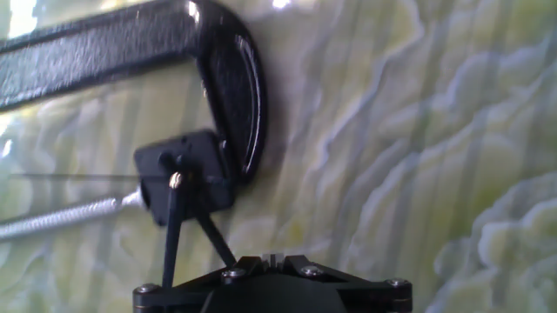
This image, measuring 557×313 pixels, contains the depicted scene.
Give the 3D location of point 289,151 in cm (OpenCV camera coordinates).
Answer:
(0.6, -0.1, 28.2)

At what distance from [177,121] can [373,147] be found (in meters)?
0.142

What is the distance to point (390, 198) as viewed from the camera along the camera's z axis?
0.281m

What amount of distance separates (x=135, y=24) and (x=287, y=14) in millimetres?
105

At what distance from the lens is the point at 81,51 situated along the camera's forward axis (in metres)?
0.271

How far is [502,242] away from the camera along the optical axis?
10.98 inches

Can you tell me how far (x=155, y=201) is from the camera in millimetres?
258

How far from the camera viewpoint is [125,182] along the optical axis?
0.285 meters

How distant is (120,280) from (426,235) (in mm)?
222

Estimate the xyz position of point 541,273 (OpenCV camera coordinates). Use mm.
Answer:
(185, 85, 279)

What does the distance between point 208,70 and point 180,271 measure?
0.144 meters

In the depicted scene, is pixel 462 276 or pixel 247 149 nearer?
pixel 247 149

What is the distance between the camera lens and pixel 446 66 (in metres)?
0.277

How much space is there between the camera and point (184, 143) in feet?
0.838

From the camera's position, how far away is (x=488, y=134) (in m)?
0.278

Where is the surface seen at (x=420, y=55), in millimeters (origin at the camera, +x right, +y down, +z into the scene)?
(98, -69, 278)

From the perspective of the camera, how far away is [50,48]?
0.895 feet

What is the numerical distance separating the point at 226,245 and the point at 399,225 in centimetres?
12.3

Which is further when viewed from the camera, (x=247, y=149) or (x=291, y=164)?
(x=291, y=164)

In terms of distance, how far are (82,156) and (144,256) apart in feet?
0.279
